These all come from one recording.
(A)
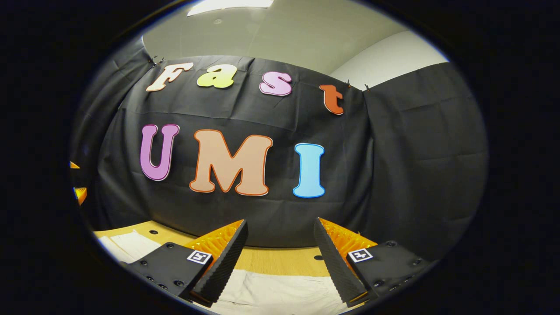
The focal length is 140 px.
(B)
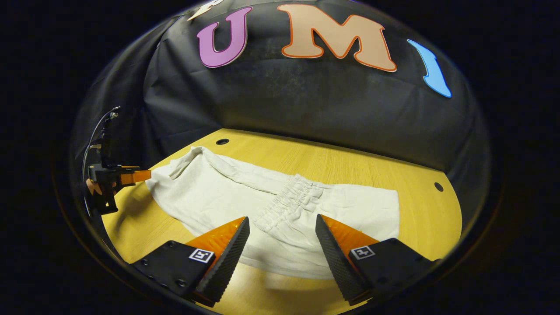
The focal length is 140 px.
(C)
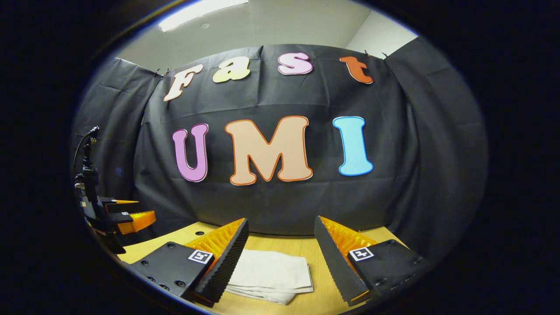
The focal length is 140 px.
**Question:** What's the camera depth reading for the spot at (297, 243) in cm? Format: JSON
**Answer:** {"answer_cm": 54.0}

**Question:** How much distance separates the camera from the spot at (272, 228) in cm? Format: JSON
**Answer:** {"answer_cm": 63.1}

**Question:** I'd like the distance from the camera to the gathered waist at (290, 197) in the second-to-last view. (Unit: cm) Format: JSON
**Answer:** {"answer_cm": 23.0}

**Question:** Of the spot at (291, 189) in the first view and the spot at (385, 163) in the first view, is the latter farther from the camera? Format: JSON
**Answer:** {"answer": true}

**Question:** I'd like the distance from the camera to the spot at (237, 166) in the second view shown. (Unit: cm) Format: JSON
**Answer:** {"answer_cm": 35.6}

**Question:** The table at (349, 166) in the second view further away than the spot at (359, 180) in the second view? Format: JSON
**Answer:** {"answer": true}

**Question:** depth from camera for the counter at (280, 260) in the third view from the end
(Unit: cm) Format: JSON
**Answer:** {"answer_cm": 47.1}

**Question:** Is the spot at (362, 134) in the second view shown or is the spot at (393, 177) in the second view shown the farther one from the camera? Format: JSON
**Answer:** {"answer": "spot at (362, 134) in the second view shown"}

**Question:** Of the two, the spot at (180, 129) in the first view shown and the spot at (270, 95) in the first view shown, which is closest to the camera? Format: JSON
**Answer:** {"answer": "spot at (180, 129) in the first view shown"}

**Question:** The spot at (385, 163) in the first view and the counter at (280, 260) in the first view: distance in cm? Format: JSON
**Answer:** {"answer_cm": 87.9}

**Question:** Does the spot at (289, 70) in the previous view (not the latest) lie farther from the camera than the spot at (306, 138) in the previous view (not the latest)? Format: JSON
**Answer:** {"answer": false}

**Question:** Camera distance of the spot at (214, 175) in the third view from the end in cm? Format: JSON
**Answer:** {"answer_cm": 53.5}

